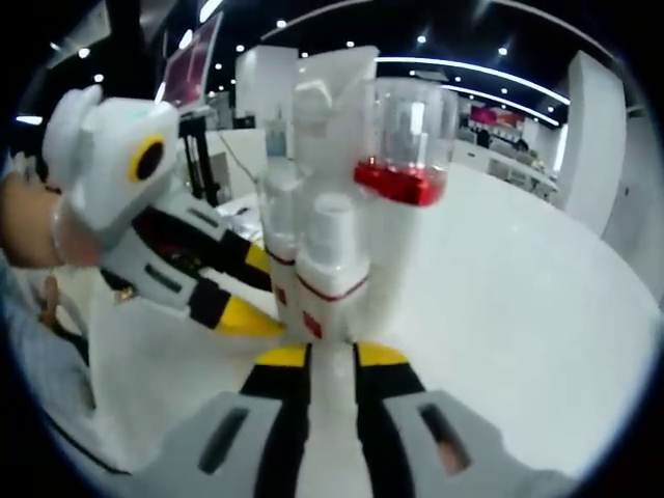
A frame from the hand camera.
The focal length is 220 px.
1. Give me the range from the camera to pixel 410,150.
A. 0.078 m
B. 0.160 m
A
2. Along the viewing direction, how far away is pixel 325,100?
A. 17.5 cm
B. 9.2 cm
B
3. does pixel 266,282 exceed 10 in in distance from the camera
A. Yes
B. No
B
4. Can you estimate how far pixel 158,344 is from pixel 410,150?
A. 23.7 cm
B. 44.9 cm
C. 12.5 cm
A
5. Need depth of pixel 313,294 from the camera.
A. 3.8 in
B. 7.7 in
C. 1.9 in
A
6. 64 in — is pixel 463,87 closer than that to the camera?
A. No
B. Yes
A
